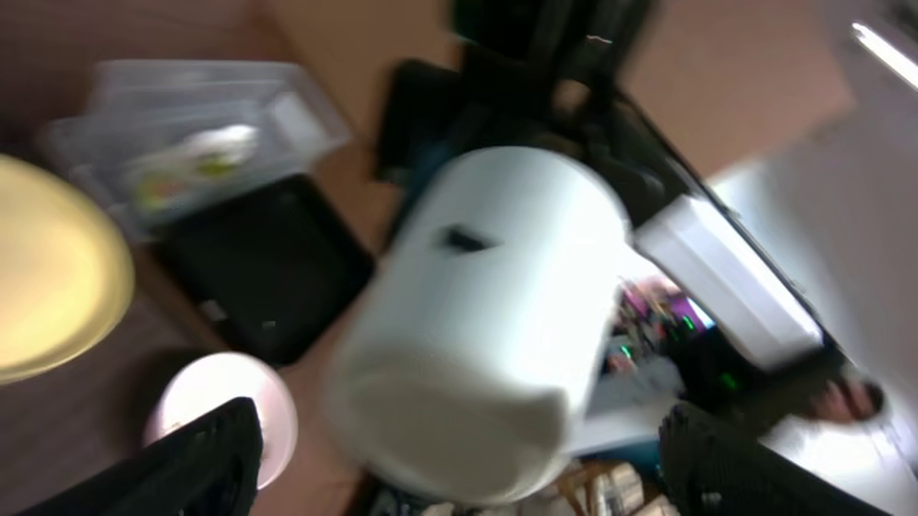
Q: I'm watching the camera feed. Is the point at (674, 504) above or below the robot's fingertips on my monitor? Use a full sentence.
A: The point at (674, 504) appears below the robot's fingertips in the photo.
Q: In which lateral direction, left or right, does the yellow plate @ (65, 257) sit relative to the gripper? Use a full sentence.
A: In the photo, the yellow plate @ (65, 257) is found to the left of the gripper.
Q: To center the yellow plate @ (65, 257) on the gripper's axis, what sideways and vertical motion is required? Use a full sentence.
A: The in-plane displacement from the gripper axis to the yellow plate @ (65, 257) amounts to 13.0 inches to the left and 3.8 inches down.
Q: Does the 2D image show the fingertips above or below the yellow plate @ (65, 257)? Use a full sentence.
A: The fingertips appear below the yellow plate @ (65, 257) in the 2D image.
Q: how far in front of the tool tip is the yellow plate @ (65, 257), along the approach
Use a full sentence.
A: The forward distance from the fingertips along the gripper's axis to the yellow plate @ (65, 257) is 10.8 inches.
